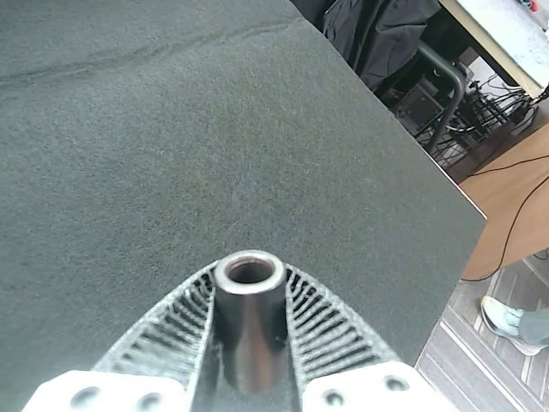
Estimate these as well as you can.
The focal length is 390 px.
i need the depth for the spot at pixel x=232, y=41
(in cm)
35.4
What distance is the spot at pixel x=346, y=106 from the camera at in cm?
37.8
ok so the spot at pixel x=86, y=295 and the held sleeve at x=248, y=334, which one is further away from the camera in this shot
spot at pixel x=86, y=295
